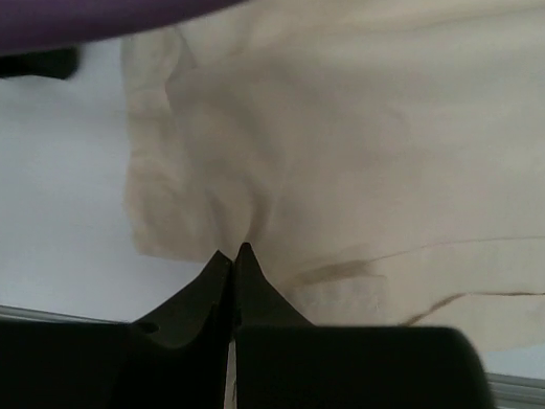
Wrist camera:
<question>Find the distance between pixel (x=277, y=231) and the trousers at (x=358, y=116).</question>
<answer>93 mm</answer>
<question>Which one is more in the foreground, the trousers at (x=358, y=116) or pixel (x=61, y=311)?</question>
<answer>The trousers at (x=358, y=116)</answer>
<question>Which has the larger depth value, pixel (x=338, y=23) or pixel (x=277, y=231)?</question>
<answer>Pixel (x=277, y=231)</answer>
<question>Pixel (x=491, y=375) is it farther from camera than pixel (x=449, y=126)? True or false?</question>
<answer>True</answer>
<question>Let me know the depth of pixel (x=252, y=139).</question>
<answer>253 mm</answer>
